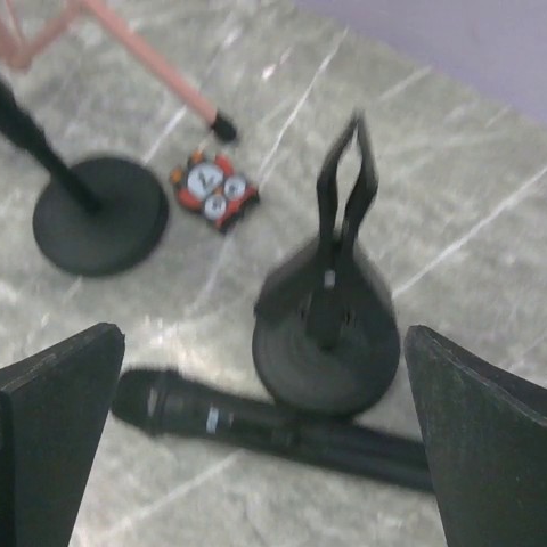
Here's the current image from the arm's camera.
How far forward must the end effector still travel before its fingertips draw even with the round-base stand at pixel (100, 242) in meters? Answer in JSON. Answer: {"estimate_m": 0.196}
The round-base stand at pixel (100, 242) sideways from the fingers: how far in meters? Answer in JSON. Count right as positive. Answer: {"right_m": -0.141}
